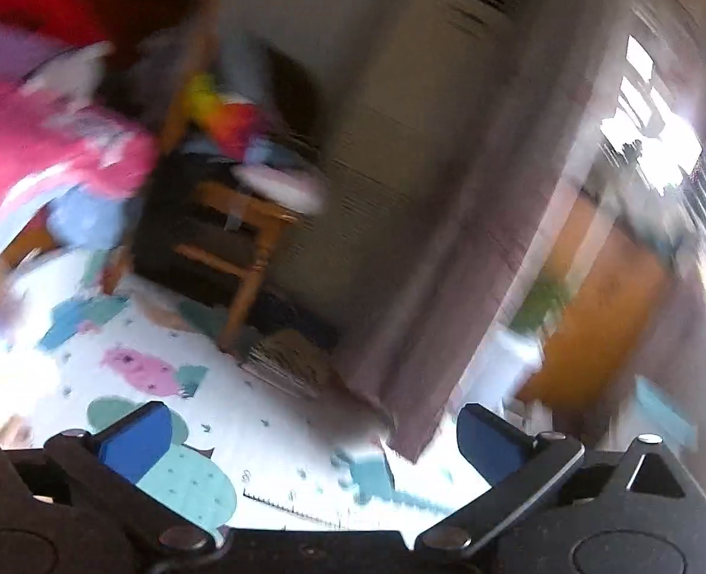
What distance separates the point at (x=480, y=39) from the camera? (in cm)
That's 121.1 cm.

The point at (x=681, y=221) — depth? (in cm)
The camera is 149.9 cm from the point at (x=681, y=221).

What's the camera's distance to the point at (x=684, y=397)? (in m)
I'd say 1.463 m.

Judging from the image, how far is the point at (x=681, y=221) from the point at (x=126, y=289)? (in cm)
It comes to 210.5 cm.

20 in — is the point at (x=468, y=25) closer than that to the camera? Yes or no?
No

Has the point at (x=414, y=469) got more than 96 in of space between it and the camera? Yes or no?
No

